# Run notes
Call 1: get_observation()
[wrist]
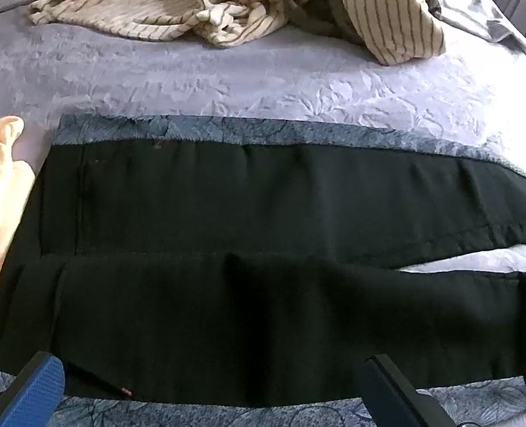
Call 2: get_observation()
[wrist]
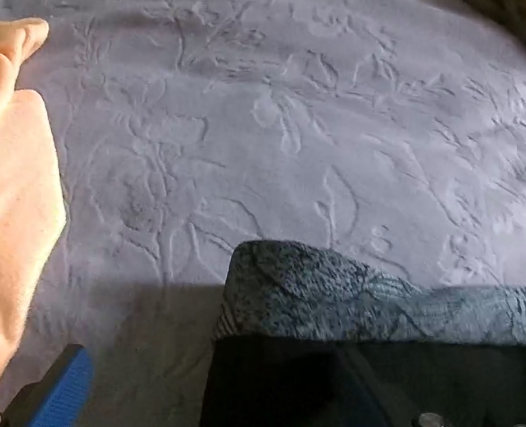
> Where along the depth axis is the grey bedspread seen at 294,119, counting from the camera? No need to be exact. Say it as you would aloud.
twenty centimetres
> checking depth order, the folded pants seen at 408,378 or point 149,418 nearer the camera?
the folded pants seen at 408,378
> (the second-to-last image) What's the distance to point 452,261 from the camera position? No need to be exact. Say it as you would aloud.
thirty-five centimetres
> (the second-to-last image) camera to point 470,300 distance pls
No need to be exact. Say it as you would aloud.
thirty centimetres
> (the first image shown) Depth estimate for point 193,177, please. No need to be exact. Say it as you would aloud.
thirty-six centimetres
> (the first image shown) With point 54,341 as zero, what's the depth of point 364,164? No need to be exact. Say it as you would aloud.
sixteen centimetres
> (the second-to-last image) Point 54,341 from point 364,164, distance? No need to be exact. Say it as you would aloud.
thirty-seven centimetres
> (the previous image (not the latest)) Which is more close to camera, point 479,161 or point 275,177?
point 275,177
